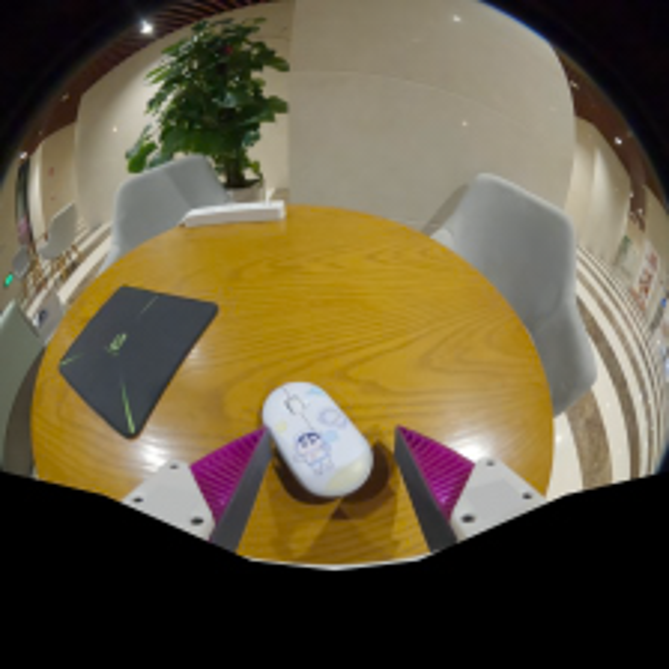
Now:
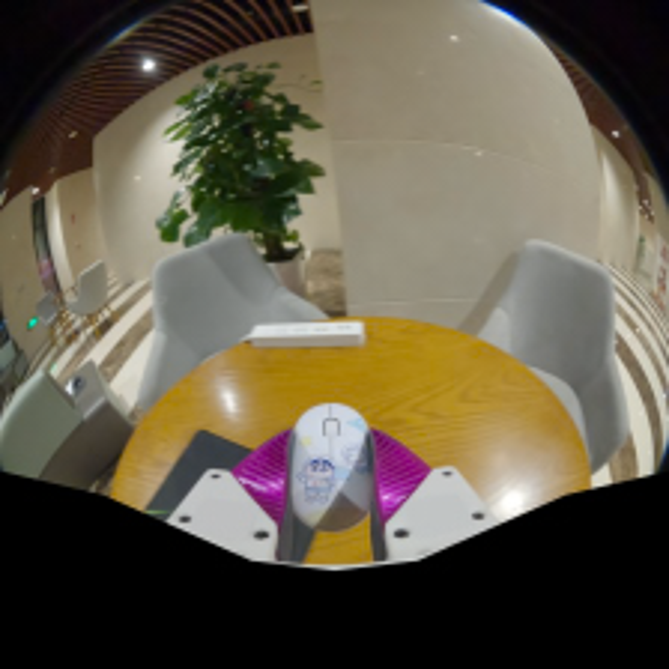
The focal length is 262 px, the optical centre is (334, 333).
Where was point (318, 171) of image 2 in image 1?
[284, 108]
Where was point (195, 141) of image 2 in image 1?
[172, 80]
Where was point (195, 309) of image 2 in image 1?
[149, 223]
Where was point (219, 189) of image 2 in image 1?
[188, 122]
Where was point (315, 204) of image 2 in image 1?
[283, 144]
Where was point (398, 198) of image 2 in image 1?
[348, 120]
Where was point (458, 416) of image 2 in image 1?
[363, 271]
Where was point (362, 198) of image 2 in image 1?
[313, 118]
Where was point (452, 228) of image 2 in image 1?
[401, 151]
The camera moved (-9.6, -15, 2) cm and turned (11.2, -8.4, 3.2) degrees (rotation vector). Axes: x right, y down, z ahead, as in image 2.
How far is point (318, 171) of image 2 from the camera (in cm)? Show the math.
In image 1: (284, 108)
Lens distortion: too large to triangulate
Depth ≈ 140.5 cm
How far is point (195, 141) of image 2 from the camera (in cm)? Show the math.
In image 1: (172, 80)
Lens distortion: too large to triangulate
Depth ≈ 87.2 cm
